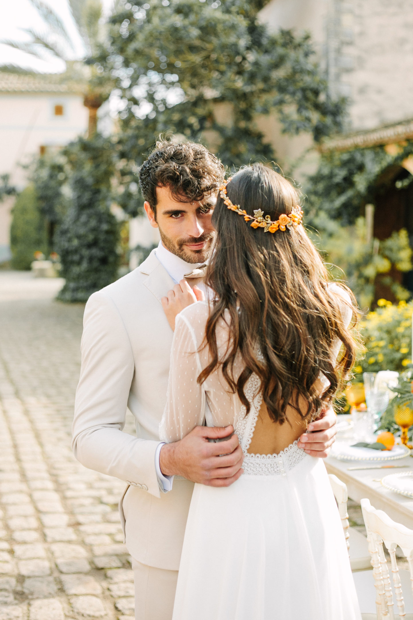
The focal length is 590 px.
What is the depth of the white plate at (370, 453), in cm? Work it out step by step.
Opposite edges: (331, 450), (410, 454)
Physical size ≈ 36.9 cm
Size in the image = √((410 − 331)² + (454 − 450)²) = 79 px
Depth = focal length × physical size / size in the image = 590 × 36.9 / 79 = 275.6 cm
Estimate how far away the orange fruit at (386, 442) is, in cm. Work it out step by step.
Opposite edges: (387, 431), (387, 450)
Physical size ≈ 9.0 cm
Size in the image = 450 − 431 = 19 px
Depth = focal length × physical size / size in the image = 590 × 9.0 / 19 = 279.5 cm
